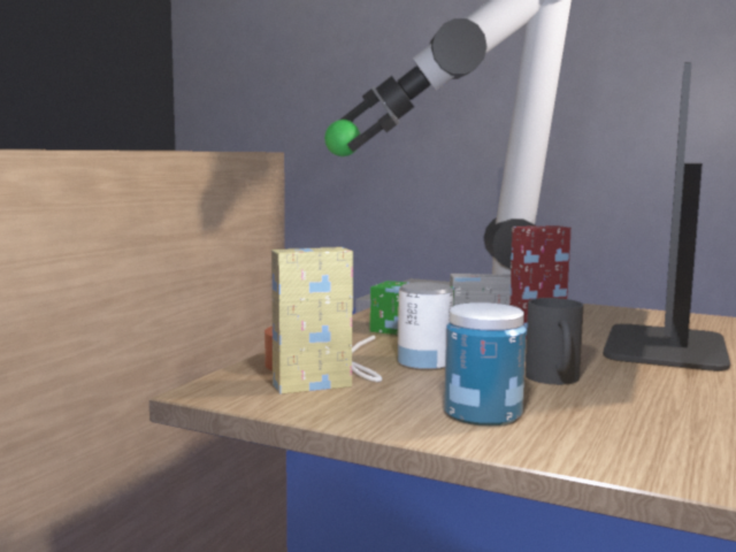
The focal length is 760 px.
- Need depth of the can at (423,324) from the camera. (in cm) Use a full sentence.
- In this image, the depth of the can at (423,324) is roughly 101.1 cm.
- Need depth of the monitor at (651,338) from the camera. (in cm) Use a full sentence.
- In this image, the depth of the monitor at (651,338) is roughly 117.5 cm.
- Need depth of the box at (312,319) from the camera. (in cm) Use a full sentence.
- In this image, the depth of the box at (312,319) is roughly 91.9 cm.
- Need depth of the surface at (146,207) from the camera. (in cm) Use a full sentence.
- In this image, the depth of the surface at (146,207) is roughly 136.3 cm.
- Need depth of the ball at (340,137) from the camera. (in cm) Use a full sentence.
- In this image, the depth of the ball at (340,137) is roughly 135.8 cm.
